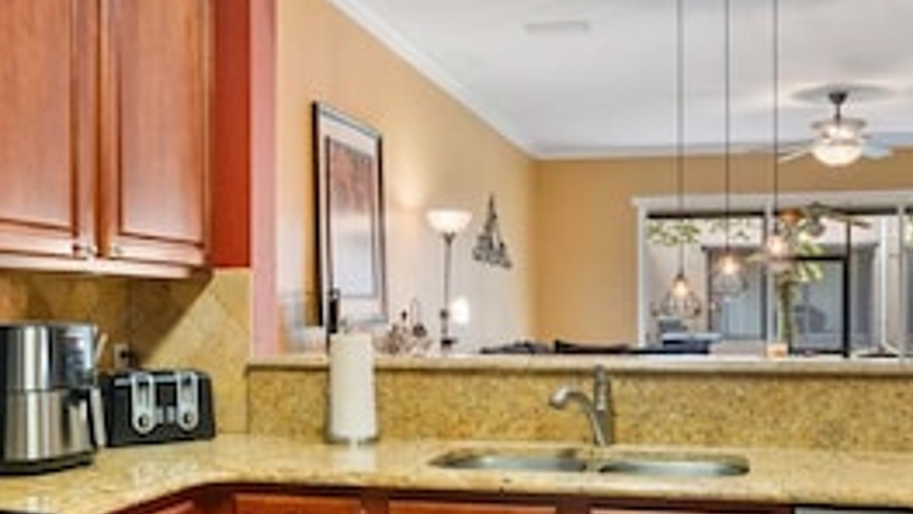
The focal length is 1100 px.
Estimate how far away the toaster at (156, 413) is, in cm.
284.8
